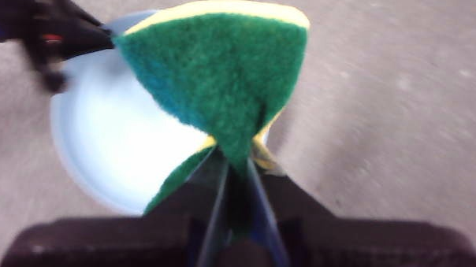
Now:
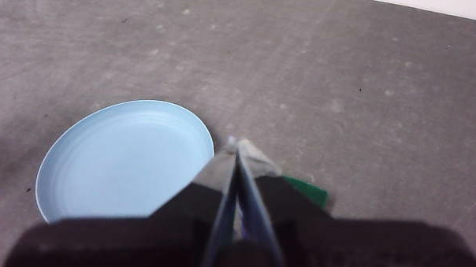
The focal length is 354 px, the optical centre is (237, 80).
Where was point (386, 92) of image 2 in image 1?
[463, 72]
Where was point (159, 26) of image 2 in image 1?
out of view
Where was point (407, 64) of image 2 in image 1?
out of view
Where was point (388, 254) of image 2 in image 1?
on the gripper
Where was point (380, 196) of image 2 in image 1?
[438, 197]
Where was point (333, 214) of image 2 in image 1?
[387, 210]
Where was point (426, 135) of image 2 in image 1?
out of view
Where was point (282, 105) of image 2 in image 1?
[344, 74]
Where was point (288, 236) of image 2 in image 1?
on the gripper
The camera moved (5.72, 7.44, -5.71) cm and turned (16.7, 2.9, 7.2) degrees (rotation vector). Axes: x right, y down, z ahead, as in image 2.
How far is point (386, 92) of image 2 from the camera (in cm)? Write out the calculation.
Match in image 1: (463, 72)
Lens distortion: small
With the camera's turn undone = (463, 72) rotated by (-16.7, -2.9, -7.2) degrees = (447, 148)
Shift in x = 447 − 386 = 61 px
Pixels from centre = 447 − 237 = 210 px
Depth = (focal length × move right − pixels from centre × move ahead) ÷ shift = (354 × 5.72 − 210 × (-5.71)) ÷ 61 = (2024.88 − (-1199.1)) ÷ 61 = 3223.98 ÷ 61 = 52.9 cm
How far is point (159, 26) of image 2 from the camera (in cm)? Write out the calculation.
Match in image 1: out of view, so can't triangulate
Depth by eye ≈ 68.6 cm
